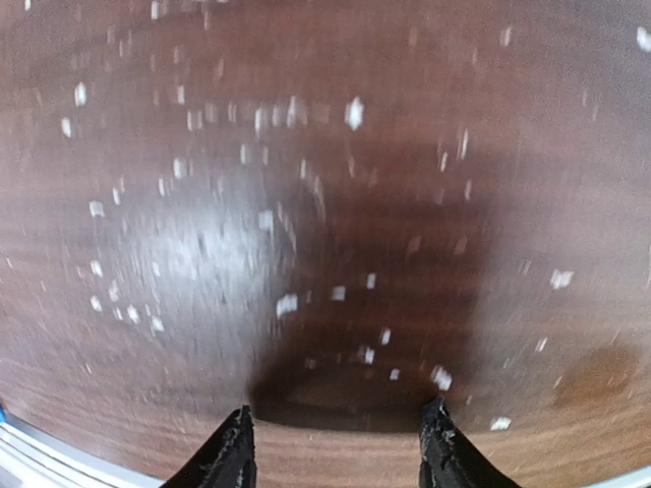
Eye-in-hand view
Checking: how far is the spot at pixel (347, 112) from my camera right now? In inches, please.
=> Somewhere near 2.5 in.
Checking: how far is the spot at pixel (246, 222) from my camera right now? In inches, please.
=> Somewhere near 2.9 in.
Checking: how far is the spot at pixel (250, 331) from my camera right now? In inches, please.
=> Somewhere near 3.3 in.
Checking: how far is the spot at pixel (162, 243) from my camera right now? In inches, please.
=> Somewhere near 3.1 in.
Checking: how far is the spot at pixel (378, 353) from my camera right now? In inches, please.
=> Somewhere near 3.3 in.
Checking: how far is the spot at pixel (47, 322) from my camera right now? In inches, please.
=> Somewhere near 3.7 in.
